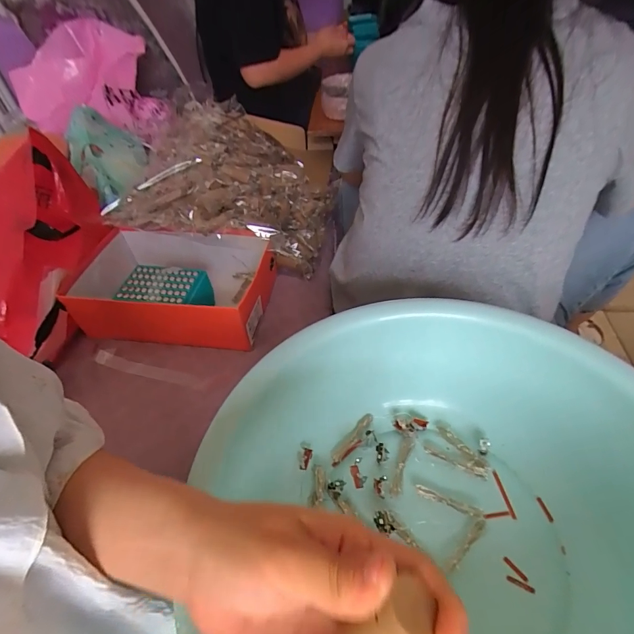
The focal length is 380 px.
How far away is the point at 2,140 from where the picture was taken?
45.73 inches

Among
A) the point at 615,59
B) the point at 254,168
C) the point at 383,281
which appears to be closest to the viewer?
the point at 615,59

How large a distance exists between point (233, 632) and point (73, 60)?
116.9cm

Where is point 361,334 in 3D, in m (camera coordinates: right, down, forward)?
(0.043, 0.017, 0.373)

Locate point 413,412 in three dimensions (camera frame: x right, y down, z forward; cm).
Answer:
(10.6, 10.5, 41.9)

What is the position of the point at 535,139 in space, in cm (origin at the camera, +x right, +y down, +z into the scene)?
(23.5, -19.0, 41.1)

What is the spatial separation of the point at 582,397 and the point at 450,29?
1.296 feet

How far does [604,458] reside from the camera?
0.317m

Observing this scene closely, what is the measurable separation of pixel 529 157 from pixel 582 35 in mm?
115

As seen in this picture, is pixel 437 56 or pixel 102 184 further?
pixel 102 184

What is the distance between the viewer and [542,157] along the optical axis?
16.37 inches

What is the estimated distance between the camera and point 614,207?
0.571 metres

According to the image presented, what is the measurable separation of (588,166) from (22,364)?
22.56 inches

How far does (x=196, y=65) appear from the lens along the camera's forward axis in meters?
1.135

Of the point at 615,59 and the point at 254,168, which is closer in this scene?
the point at 615,59

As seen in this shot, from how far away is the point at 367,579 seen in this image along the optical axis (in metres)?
0.136

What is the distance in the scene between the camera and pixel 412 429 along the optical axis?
40.7 cm

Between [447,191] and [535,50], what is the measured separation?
6.08 inches

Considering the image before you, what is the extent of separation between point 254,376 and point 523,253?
1.176ft

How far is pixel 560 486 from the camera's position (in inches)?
13.68

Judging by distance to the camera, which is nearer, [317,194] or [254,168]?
[254,168]

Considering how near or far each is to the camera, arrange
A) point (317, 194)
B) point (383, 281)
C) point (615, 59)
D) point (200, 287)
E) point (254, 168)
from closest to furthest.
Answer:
point (615, 59)
point (383, 281)
point (200, 287)
point (254, 168)
point (317, 194)

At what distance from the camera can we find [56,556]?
0.201 meters
